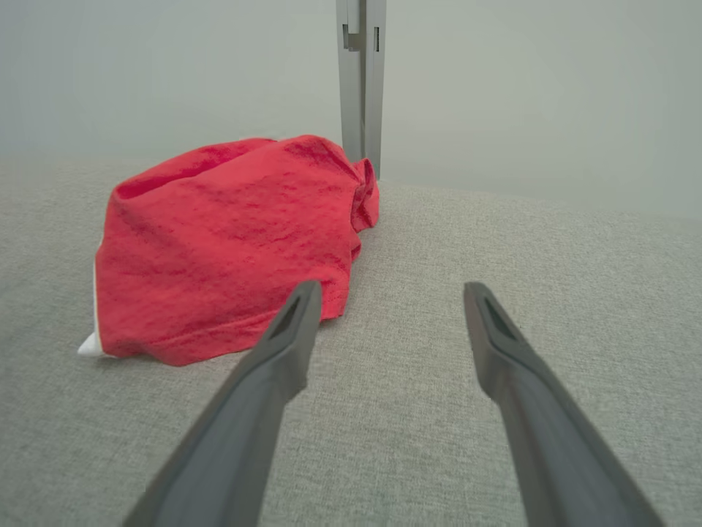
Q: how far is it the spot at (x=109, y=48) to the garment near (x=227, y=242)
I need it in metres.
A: 0.74 m.
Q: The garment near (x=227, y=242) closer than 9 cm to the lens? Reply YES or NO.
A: NO.
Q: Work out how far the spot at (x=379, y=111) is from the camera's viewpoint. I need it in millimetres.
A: 652 mm.
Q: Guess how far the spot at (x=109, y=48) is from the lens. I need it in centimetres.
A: 70 cm.
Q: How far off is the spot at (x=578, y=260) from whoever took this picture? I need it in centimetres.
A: 28 cm.
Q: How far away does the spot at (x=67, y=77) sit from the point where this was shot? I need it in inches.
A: 30 in.
